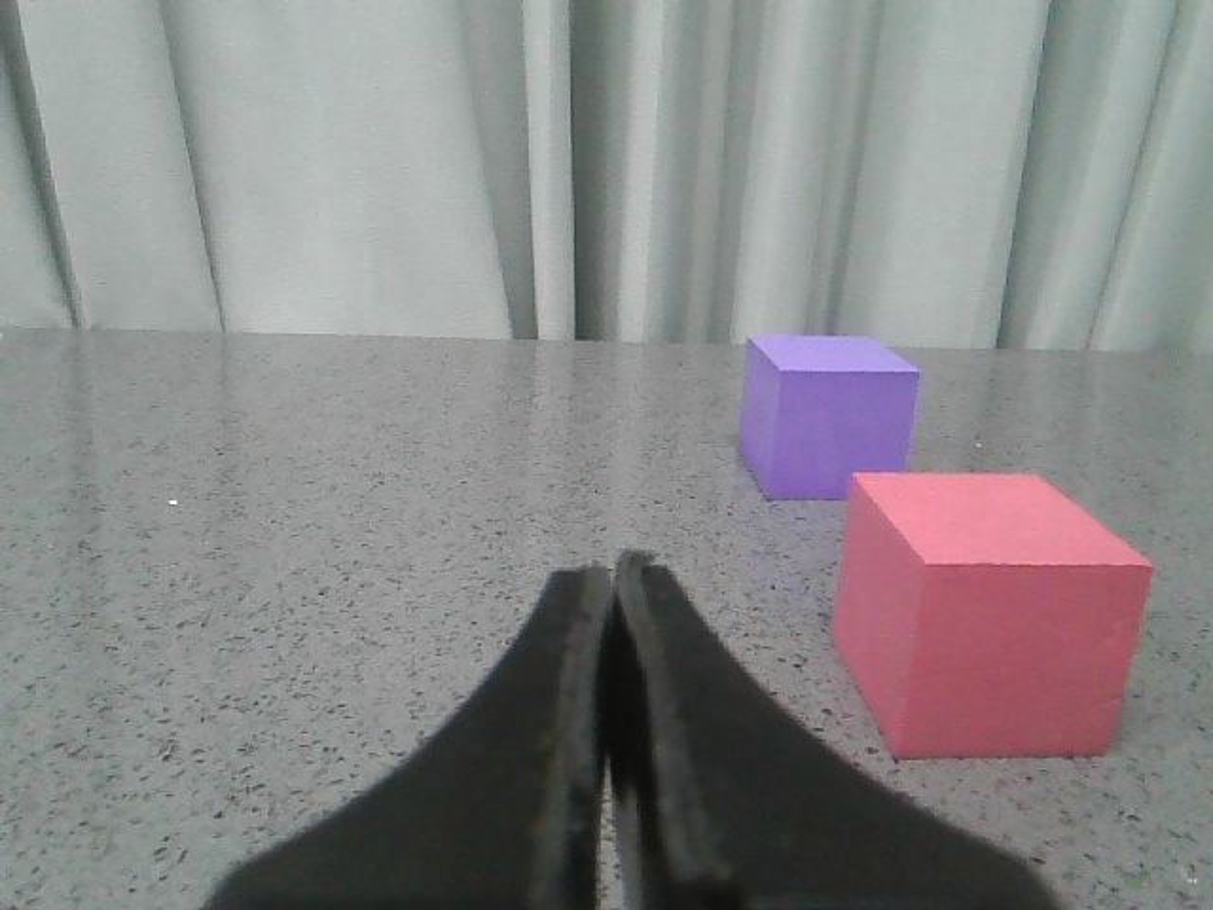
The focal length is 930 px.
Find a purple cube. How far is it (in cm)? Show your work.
Position in the image: (827, 414)
Opposite edges: (742, 416), (914, 420)
Size in pixels = √((914 − 742)² + (420 − 416)²) = 172 px
True size ≈ 7.9 cm
Depth = focal length × true size ÷ size in pixels = 930 × 7.9 ÷ 172 = 42.7 cm
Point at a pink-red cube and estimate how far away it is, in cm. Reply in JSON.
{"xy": [986, 607], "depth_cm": 23.8}
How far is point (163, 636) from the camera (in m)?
0.295
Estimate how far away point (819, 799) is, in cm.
6.8
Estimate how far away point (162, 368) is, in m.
0.562
